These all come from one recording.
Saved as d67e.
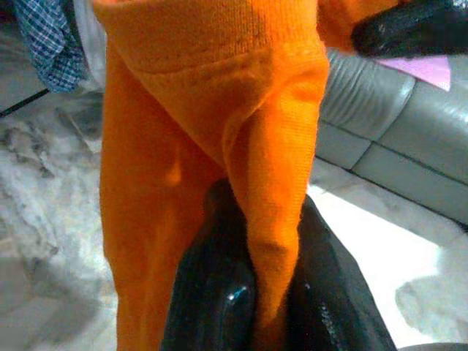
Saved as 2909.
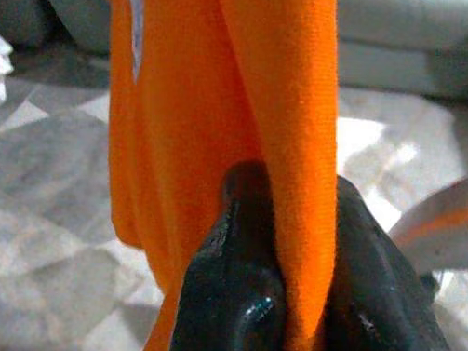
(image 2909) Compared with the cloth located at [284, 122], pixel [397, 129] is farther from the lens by 104.4 cm.
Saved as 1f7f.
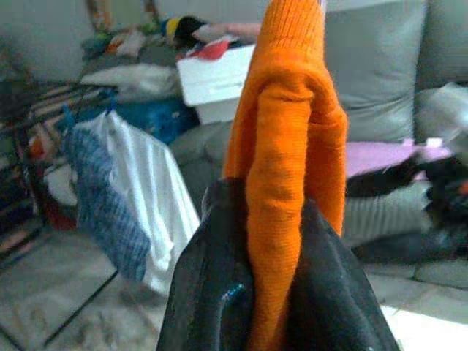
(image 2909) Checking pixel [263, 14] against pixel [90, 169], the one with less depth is pixel [263, 14].
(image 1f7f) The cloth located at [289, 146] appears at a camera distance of 6.0 cm.
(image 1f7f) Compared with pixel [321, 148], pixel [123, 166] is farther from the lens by 80.2 cm.
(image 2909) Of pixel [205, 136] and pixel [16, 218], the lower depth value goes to pixel [205, 136].
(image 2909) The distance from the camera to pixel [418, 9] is 88.7 cm.
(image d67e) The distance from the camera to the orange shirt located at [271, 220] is 5.4 cm.
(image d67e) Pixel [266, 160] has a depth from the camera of 5.5 cm.
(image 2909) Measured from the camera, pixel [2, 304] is 79.7 cm away.
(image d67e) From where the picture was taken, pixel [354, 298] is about 5.4 cm away.
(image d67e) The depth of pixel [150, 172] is 10.5 cm.
